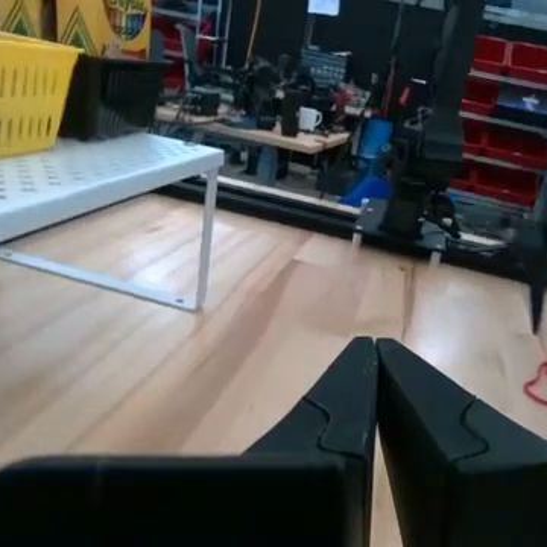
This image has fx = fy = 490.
### Measuring x from the photo's centre, increasing to the right, is the box located at column 104, row 25's horizontal error negative or positive?
negative

### For a person standing where the camera is and facing the same way, which hand, right or left, is nearer to the black basket located at column 117, row 84?
left

### Would the black basket located at column 117, row 84 sit on the right once the photo is rotated through 180 degrees?
yes

